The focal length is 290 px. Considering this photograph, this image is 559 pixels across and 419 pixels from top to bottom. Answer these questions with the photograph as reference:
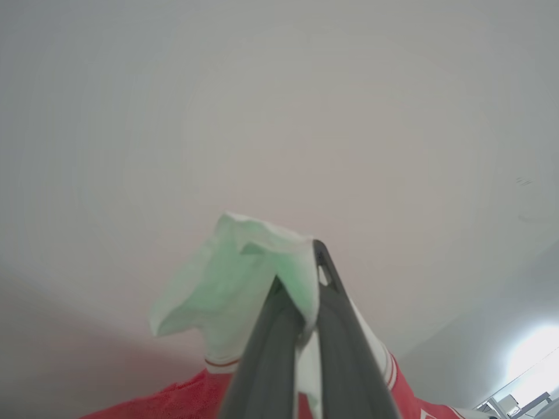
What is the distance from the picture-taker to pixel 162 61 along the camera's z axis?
0.656 ft

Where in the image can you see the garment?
(230, 284)

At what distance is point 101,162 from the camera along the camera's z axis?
22.1cm

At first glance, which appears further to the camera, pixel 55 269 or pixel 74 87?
pixel 55 269

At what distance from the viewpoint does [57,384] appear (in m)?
0.320

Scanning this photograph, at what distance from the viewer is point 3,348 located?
0.923 ft

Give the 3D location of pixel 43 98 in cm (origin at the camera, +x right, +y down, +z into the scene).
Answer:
(-15.5, -7.3, 19.5)

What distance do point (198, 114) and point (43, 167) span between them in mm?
113

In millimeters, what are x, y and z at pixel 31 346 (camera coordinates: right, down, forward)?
(-236, 131, 288)

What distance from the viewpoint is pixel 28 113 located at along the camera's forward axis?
201mm

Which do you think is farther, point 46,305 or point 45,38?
point 46,305

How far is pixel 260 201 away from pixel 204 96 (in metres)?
0.102

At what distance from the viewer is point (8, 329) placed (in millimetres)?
272

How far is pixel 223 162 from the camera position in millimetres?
245

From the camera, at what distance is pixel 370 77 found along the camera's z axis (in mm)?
240

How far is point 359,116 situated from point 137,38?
18.0cm

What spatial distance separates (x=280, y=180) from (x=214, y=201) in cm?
6.1
